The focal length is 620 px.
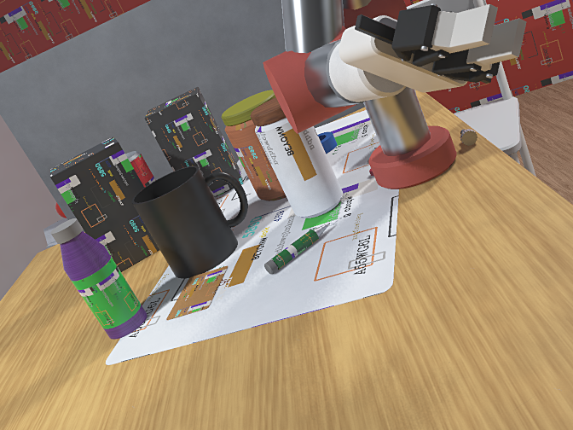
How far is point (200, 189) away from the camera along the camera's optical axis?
73.2 centimetres

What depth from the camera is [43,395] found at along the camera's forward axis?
64.6cm

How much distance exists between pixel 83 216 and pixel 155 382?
34.4 centimetres

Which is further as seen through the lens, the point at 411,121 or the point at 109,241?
the point at 109,241

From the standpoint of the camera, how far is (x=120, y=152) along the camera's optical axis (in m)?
0.838

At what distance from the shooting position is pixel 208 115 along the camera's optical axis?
948 mm

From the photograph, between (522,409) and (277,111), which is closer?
(522,409)

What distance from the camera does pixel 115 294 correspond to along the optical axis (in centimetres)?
67.2

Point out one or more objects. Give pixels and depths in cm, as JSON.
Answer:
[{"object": "mug", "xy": [189, 219], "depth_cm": 72.2}, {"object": "card", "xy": [198, 293], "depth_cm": 70.0}, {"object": "bolt", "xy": [468, 136], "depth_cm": 73.3}, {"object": "box", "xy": [193, 138], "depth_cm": 95.8}]

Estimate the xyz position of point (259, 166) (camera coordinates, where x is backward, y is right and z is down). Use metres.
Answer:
(-0.834, -0.036, -0.065)

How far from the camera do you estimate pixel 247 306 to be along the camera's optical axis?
0.623m

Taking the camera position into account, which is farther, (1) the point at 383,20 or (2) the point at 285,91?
(2) the point at 285,91

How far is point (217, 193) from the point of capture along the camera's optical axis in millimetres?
992

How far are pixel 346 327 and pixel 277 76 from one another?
0.237 metres

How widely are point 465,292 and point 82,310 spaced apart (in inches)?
20.65

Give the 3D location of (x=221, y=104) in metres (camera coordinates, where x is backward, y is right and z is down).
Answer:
(-1.283, -0.135, -0.229)

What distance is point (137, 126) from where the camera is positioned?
1.293 metres

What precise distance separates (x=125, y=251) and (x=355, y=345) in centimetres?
47.5
